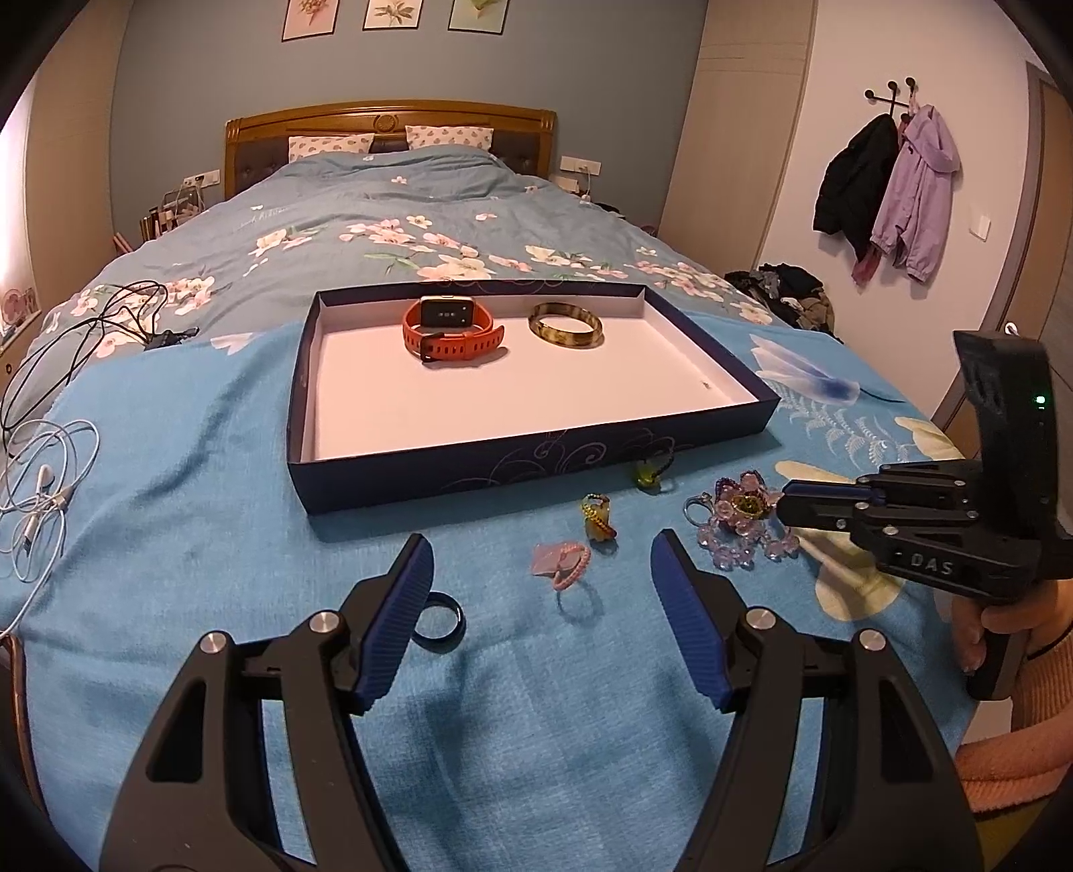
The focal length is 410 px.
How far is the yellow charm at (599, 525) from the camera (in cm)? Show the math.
Actual size ~ 2.3 cm
Edges: (593, 494), (603, 543)
Apparent size = sqrt((603 - 593)**2 + (543 - 494)**2) = 50 px
Distance from the camera = focal length * actual size / apparent size = 410 * 2.3 / 50 = 18.9 cm
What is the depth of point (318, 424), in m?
0.21
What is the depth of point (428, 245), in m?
0.64
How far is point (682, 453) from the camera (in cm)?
24.0
